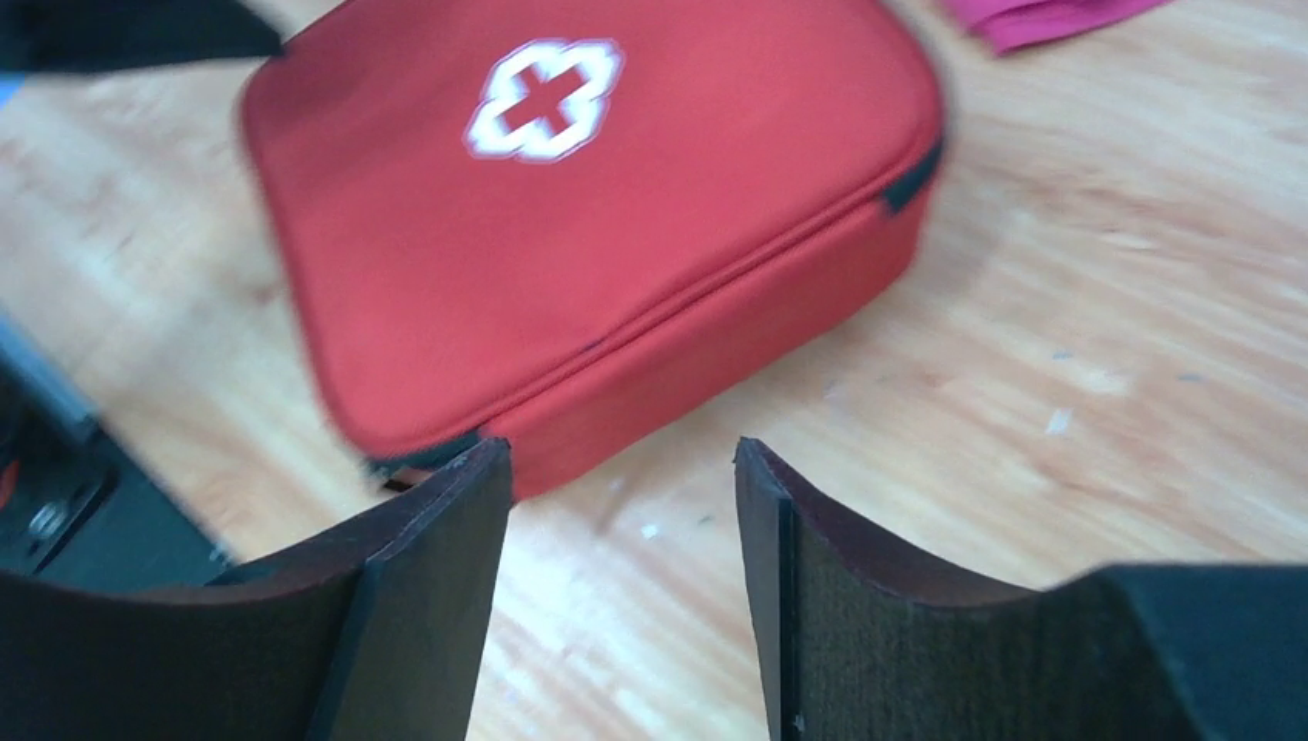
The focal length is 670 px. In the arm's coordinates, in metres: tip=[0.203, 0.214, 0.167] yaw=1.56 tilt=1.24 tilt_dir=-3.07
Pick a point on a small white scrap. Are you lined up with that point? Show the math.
Small white scrap: at (1060, 420)
Going straight down, the gripper lands at: (716, 532)
Gap right in the image ≈ 0.144 m
Gap up in the image ≈ 0.040 m
Image right, in the arm's axes = (cos(yaw), sin(yaw)) = (cos(1.56), sin(1.56)) = (0.011, 1.000)
Image up, in the arm's axes = (-sin(yaw), cos(yaw)) = (-1.000, 0.011)
Move = gap right × image right + gap up × image up = 0.144 × (0.011, 1.000) + 0.040 × (-1.000, 0.011) = (-0.038, 0.144) m
New position = tip + move = (0.203, 0.214) + (-0.038, 0.144) = (0.165, 0.358) m
Distance to move = √((-0.038)² + 0.144²) = 0.149 m
Lined up (within 0.02 m)? 0.149 ≥ 0.02, so no
